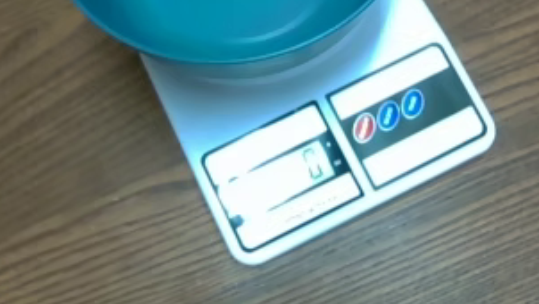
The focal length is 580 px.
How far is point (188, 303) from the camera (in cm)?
30.1
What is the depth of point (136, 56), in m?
0.344
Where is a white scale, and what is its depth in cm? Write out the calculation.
Pixel: (311, 140)
Edges: (192, 166), (451, 47)
Span in the image = √((451 - 192)² + (166 - 47)²) = 285 px
Real span ≈ 15.0 cm
Distance = focal length × real span / span in the image = 580 × 15.0 / 285 = 30.5 cm
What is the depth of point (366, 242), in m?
0.303
